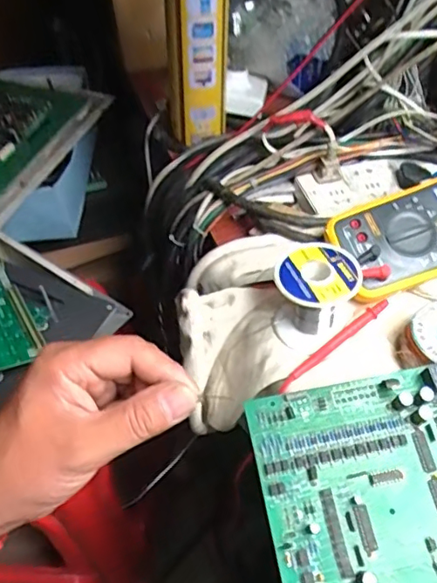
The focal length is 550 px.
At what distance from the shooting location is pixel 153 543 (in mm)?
885

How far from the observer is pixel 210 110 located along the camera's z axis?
2.015 feet

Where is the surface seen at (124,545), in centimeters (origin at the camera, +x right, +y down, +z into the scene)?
(-14.7, 39.8, 87.3)

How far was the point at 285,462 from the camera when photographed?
1.176 feet

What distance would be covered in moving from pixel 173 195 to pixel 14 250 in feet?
0.761

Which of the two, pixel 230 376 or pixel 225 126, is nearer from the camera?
pixel 230 376

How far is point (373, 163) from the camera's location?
1.935 feet

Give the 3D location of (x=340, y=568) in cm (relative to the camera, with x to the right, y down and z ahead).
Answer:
(7.4, 16.8, 33.2)

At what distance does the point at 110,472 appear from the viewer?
838 mm

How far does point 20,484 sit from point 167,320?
1.294ft

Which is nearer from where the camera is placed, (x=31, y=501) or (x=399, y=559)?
(x=31, y=501)

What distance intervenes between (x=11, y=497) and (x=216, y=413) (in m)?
0.238

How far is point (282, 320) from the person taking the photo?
0.461 metres

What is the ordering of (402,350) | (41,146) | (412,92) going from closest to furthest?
(402,350), (412,92), (41,146)

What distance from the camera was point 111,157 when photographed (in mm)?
881

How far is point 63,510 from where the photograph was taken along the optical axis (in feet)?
2.732

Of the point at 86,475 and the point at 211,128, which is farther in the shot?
the point at 211,128

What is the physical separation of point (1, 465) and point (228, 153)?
399mm

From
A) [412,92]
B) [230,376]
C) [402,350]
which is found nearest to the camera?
[402,350]

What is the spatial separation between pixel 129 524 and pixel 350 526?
0.613 metres

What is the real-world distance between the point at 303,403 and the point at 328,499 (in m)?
0.063

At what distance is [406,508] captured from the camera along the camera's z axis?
1.135 feet

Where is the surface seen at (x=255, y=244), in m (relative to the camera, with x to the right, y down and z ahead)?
(0.034, -0.044, 0.509)
